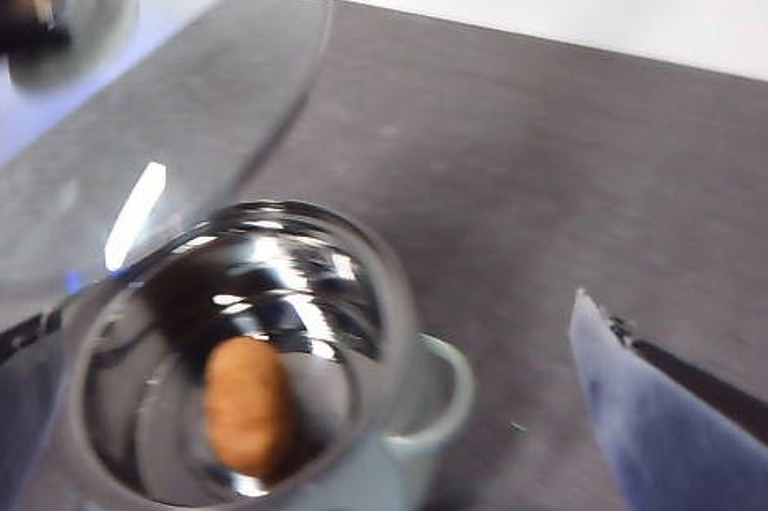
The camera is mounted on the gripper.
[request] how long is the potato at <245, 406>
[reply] 9.0 cm
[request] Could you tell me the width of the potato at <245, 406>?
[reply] 5.8 cm
